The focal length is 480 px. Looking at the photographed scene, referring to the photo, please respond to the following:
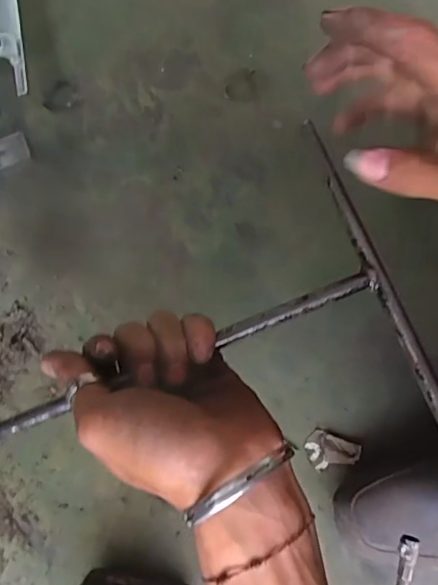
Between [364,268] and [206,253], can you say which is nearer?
[364,268]

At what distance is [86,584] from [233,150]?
50.9cm

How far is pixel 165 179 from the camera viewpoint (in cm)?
60.8

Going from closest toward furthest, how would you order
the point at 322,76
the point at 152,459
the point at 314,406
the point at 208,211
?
1. the point at 152,459
2. the point at 322,76
3. the point at 314,406
4. the point at 208,211

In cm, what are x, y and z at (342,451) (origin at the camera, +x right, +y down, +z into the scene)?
(13.4, 17.2, 52.8)

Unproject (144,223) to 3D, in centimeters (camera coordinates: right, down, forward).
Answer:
(-9.4, -8.7, 59.6)

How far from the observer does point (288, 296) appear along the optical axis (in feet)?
1.89

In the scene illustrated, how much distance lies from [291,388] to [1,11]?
0.65 meters

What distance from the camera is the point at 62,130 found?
24.09 inches

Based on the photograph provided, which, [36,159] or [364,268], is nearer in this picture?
[364,268]

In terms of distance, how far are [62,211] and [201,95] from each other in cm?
24.6

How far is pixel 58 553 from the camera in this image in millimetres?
496

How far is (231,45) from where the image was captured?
67.0 cm

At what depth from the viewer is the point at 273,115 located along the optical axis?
644mm

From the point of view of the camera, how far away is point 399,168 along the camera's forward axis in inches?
9.53

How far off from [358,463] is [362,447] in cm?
1.7

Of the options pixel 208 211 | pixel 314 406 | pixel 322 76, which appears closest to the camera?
pixel 322 76

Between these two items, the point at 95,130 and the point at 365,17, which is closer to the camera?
the point at 365,17

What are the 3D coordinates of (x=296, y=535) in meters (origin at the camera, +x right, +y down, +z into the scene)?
(0.033, 0.104, 0.208)

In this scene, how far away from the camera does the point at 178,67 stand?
0.68 metres

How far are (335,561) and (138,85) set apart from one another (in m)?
0.63

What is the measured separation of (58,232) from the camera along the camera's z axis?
0.58m

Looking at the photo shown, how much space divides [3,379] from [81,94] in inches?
15.44
